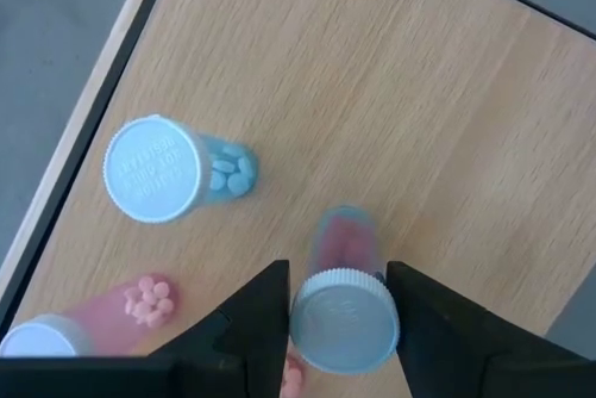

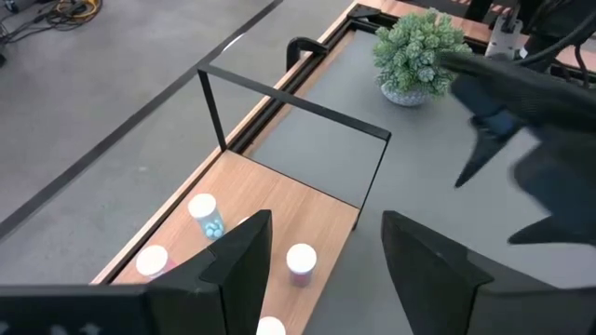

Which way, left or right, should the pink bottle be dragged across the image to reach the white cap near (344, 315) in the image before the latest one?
Right
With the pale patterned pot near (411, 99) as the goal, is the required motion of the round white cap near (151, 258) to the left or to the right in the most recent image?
Right
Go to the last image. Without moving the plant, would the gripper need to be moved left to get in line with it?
No
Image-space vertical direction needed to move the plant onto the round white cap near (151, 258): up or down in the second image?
Down
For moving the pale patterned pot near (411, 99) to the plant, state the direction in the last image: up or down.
Up
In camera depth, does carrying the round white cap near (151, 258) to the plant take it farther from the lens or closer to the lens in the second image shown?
Farther
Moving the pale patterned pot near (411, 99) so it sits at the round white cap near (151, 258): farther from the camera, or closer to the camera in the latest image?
Closer
